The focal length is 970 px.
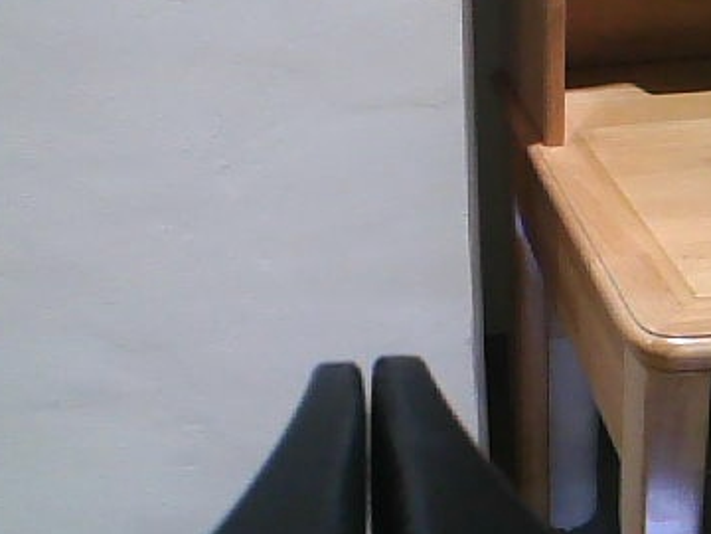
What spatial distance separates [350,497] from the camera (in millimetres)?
89

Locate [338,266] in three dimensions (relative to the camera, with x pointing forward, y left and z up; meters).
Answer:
(0.835, 0.014, 0.001)

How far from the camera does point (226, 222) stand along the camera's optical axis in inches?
32.13

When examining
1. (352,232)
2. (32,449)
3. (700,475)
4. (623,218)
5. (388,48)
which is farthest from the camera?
(32,449)

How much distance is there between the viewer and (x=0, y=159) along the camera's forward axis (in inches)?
31.04

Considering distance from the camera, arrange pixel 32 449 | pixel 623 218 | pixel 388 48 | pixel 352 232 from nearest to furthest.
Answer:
1. pixel 623 218
2. pixel 388 48
3. pixel 352 232
4. pixel 32 449

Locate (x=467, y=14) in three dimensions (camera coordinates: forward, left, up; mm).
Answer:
(739, -86, 193)

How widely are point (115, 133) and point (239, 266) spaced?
15.1 cm

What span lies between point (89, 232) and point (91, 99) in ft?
0.379

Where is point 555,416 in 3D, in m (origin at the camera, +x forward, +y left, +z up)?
(1.145, -0.230, -0.170)

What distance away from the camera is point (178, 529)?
3.164 ft

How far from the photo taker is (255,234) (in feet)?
2.695

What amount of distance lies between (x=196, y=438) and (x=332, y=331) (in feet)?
0.550

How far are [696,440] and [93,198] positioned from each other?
0.494 m

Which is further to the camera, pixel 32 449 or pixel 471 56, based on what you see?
pixel 32 449

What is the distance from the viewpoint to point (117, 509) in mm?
952

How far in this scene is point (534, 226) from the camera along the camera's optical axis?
0.832 m

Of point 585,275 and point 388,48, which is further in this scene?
point 388,48

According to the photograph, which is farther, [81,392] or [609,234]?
[81,392]

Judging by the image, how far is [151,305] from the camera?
2.790 feet

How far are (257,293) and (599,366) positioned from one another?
31.9cm

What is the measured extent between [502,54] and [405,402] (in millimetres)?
867

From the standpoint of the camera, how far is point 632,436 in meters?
0.595
